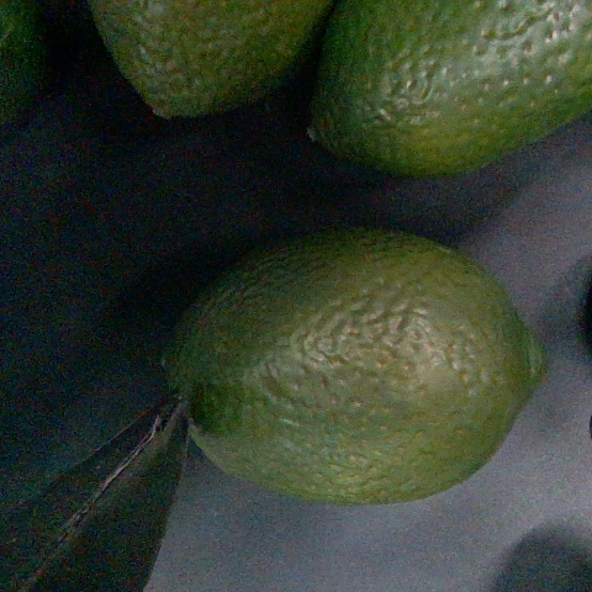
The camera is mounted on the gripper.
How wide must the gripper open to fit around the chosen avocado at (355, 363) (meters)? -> Roughly 0.059 m.
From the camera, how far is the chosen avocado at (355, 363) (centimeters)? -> I'd estimate 9.2 cm.
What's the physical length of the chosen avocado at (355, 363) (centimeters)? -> That's around 8.9 cm.
